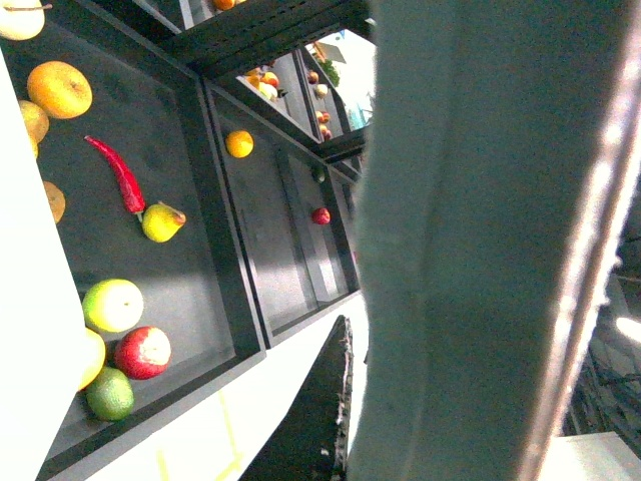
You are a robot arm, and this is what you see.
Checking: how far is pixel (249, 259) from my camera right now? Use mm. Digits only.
977

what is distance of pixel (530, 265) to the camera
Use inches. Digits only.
2.6

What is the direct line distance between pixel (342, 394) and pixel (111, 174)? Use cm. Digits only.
74.3

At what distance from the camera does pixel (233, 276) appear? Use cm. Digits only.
92.8

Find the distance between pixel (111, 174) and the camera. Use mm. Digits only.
708

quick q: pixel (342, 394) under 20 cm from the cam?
yes

